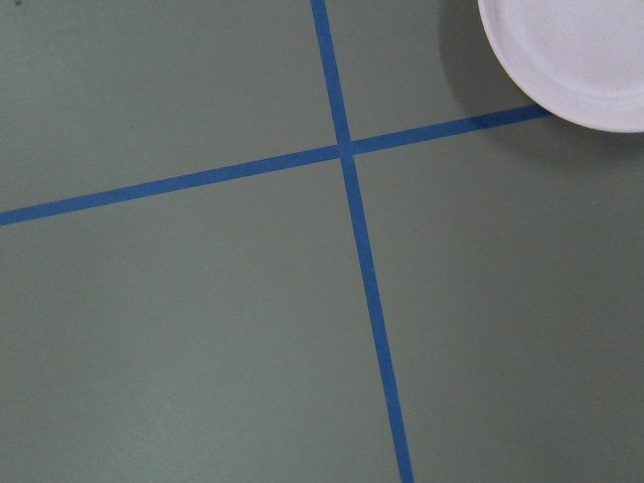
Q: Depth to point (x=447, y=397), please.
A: 13.9 inches
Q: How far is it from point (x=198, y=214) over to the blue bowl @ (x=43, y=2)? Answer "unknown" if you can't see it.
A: unknown
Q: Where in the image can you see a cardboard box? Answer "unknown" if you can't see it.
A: unknown
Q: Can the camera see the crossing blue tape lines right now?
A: Yep
